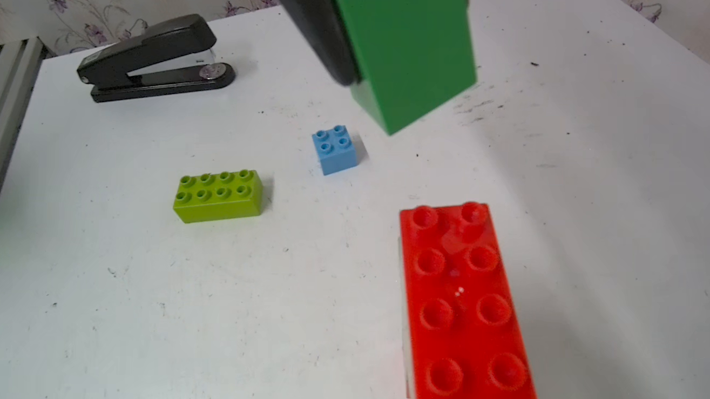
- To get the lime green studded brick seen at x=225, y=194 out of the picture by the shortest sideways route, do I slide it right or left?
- Left.
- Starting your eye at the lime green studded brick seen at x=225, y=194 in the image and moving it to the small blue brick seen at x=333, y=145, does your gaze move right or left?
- Right.
